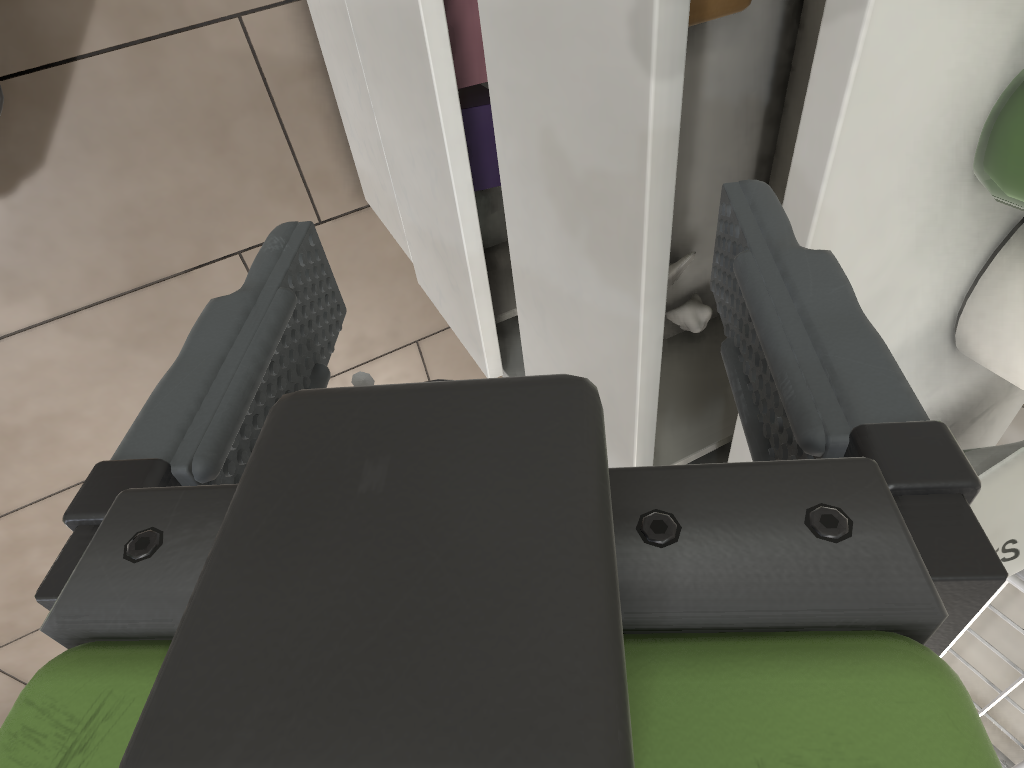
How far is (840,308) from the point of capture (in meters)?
0.105

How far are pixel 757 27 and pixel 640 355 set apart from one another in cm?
27.4

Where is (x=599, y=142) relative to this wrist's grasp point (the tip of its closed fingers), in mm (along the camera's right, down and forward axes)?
(44, -92, 168)

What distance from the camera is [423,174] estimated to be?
1.880 feet

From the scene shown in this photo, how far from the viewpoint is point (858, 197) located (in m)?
0.221

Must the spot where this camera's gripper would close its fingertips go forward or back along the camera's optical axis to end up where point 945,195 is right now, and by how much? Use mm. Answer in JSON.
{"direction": "forward", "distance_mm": 90}

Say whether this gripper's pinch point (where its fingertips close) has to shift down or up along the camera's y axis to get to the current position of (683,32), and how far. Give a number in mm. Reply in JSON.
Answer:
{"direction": "up", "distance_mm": 113}

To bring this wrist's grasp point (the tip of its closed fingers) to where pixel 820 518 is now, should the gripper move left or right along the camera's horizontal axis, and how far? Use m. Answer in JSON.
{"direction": "right", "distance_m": 0.032}

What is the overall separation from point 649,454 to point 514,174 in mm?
220

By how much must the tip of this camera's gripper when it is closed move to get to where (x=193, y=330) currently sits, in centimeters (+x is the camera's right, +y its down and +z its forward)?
(-6.4, 2.2, -3.2)

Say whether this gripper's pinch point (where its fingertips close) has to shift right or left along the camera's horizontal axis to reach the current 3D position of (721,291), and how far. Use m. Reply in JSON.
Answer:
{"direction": "right", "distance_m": 0.047}

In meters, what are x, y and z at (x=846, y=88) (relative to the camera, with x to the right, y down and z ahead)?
(0.100, -0.088, 0.187)

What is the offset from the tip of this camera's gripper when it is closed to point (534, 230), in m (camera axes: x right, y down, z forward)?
(0.015, -0.077, 0.292)

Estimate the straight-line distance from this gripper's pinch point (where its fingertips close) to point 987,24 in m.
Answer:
0.174

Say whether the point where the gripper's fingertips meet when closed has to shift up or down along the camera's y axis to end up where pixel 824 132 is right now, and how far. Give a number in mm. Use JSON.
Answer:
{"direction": "up", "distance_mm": 48}

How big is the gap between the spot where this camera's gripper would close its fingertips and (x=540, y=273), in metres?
0.318

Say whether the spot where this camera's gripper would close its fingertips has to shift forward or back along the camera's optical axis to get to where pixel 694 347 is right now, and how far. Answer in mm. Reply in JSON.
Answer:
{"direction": "forward", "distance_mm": 462}

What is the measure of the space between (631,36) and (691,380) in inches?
14.52

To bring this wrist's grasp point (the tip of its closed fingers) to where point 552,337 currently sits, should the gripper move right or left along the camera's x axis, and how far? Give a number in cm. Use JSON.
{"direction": "right", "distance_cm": 3.1}

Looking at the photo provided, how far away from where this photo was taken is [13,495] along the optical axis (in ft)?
3.430
